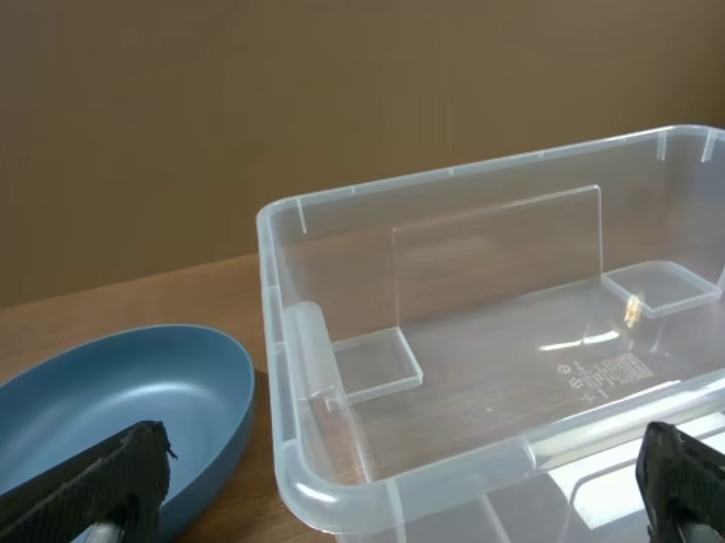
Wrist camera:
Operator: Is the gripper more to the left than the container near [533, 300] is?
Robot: Yes
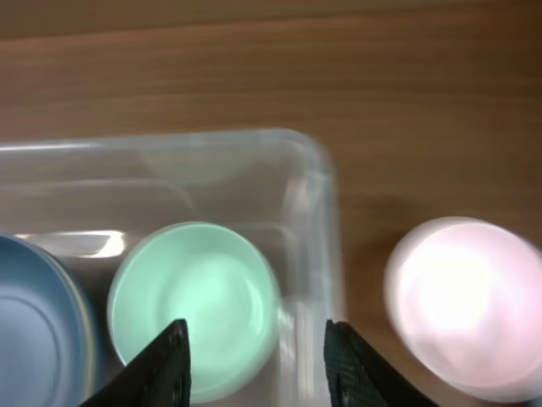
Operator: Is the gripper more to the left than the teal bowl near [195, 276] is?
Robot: No
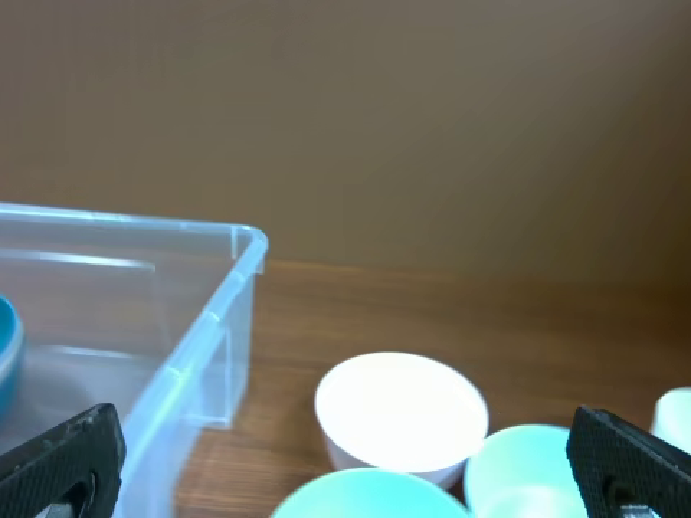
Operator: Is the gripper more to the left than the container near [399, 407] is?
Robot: Yes
